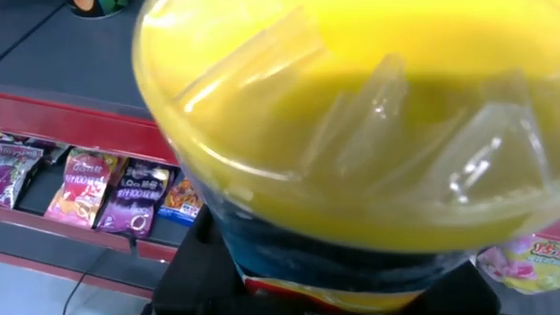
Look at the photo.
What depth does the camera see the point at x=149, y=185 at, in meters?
0.690m
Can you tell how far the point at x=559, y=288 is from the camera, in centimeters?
60.8cm
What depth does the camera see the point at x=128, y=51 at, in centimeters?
33.7cm
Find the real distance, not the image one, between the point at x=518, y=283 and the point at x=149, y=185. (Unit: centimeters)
76.3cm
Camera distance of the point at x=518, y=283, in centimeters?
59.0cm
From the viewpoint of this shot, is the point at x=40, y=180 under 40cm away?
no
